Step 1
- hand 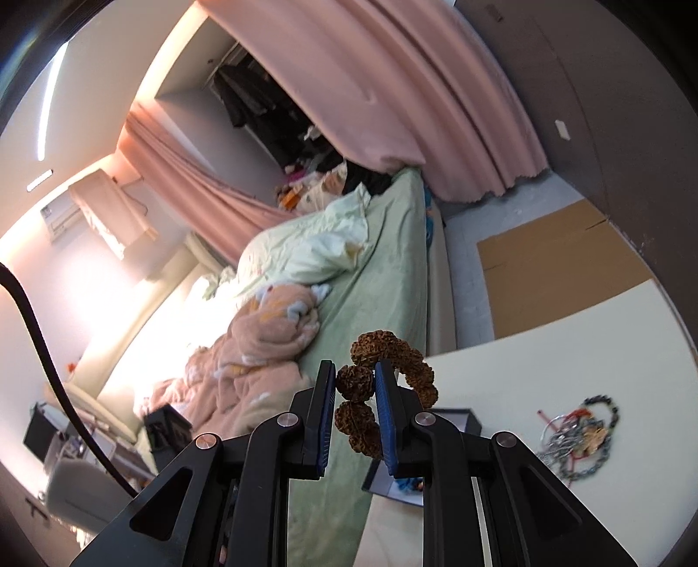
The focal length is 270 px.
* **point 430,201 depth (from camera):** 127.5cm
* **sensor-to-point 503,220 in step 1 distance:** 119.4cm
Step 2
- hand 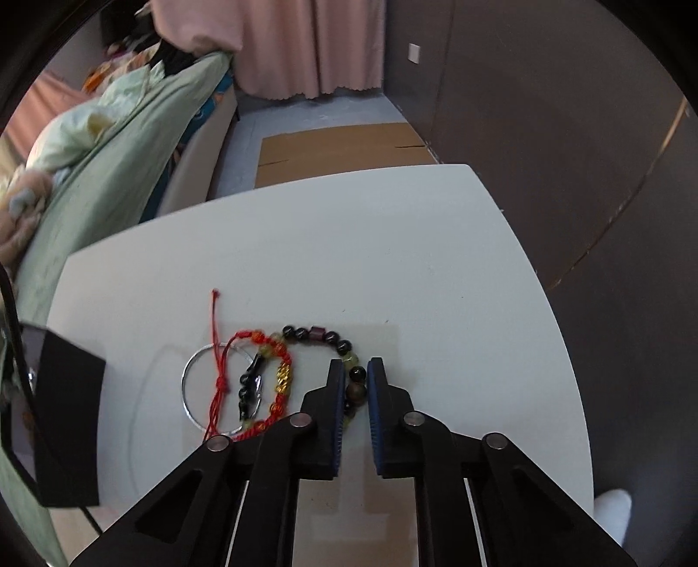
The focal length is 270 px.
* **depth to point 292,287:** 14.4cm
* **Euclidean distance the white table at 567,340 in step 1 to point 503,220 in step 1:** 116.5cm
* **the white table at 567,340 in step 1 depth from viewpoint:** 25.4cm
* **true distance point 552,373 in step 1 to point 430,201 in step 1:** 120.1cm
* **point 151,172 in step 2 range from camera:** 37.0cm
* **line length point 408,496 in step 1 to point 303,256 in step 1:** 70.9cm
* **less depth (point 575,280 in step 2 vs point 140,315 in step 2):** point 140,315 in step 2
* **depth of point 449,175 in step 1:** 133.6cm
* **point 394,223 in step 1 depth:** 87.7cm
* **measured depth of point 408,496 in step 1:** 24.7cm
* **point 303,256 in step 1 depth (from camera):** 81.6cm
